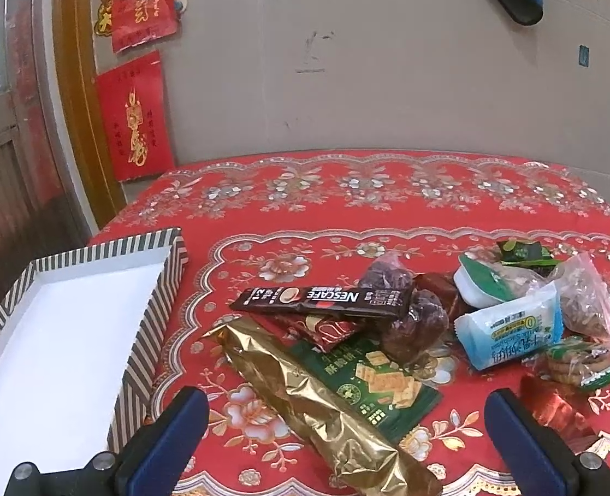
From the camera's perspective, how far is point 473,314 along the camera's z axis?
183 millimetres

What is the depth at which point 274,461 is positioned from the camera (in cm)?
15.8

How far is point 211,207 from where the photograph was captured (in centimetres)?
44.7

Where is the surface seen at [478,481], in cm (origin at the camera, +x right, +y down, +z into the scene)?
(9.1, 12.4, 12.9)

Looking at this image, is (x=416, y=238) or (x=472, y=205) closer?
(x=416, y=238)

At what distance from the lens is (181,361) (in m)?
0.23

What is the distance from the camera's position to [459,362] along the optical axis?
7.90 inches

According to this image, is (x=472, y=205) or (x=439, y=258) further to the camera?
(x=472, y=205)

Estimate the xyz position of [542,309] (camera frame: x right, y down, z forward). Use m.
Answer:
(0.153, 0.036, 0.174)

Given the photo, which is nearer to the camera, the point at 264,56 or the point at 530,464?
the point at 530,464

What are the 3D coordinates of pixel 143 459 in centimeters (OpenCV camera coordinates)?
(-4.2, 5.0, 6.4)

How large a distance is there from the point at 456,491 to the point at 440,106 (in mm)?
611

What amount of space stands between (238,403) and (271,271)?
13.7 centimetres

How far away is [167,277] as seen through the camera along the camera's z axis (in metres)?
0.27

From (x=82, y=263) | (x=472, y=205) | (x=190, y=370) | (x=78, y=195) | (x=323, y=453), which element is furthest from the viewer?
(x=78, y=195)

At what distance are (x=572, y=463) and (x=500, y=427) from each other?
0.03m

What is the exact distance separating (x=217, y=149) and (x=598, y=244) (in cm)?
67.2

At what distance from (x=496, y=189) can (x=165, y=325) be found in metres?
0.47

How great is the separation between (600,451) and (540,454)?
0.16 metres

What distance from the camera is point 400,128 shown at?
1.943ft

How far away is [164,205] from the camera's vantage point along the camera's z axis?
1.572 ft

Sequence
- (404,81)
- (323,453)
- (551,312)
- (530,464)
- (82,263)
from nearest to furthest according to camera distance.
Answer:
(530,464) → (323,453) → (551,312) → (82,263) → (404,81)

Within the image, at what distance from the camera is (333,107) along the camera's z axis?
1.930 ft
